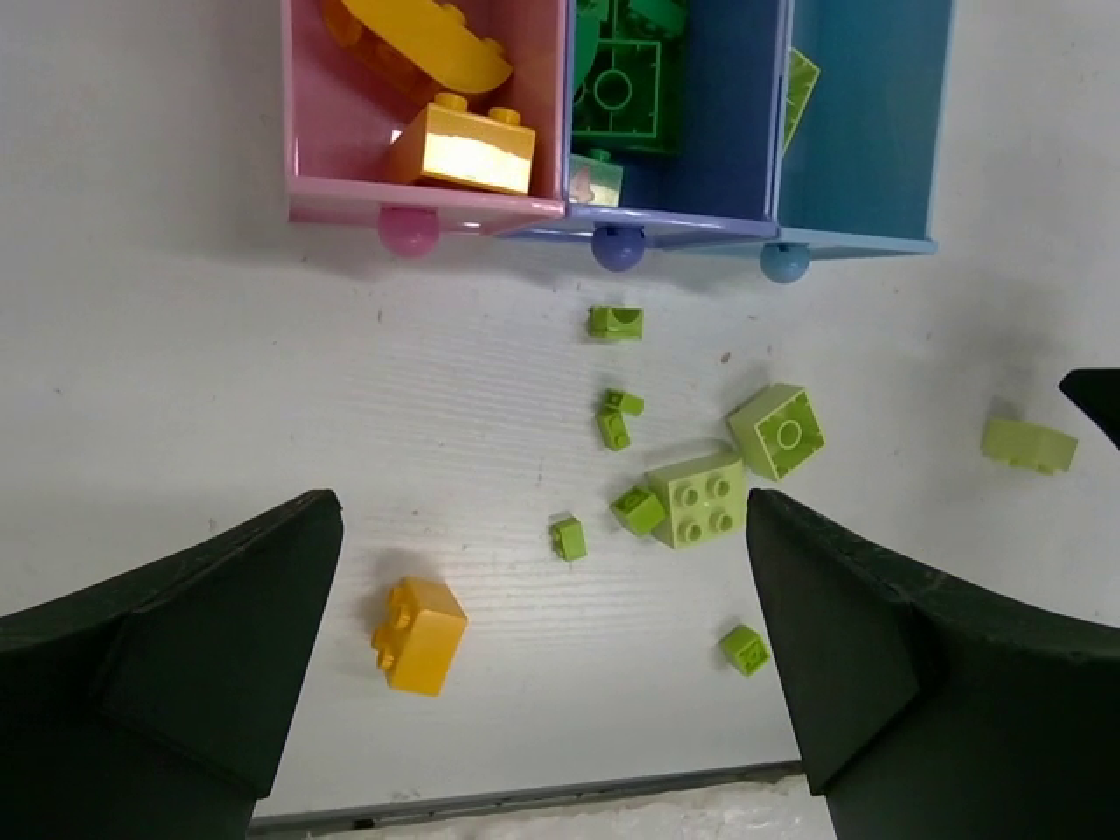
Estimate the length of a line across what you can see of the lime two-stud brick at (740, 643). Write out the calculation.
Real size ≈ 2.2 cm
Opposite edges: (730, 631), (761, 667)
Size in the image = √((761 - 730)² + (667 - 631)²) = 48 px
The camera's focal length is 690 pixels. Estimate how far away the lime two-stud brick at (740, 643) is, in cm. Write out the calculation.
Depth = focal length · real size / size in the image = 690 · 2.2 / 48 = 31.6 cm
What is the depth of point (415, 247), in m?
0.21
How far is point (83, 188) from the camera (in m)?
0.21
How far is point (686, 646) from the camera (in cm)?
33.0
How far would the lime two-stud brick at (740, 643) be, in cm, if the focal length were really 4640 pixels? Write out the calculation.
Depth = focal length · real size / size in the image = 4640 · 2.2 / 48 = 212.7 cm
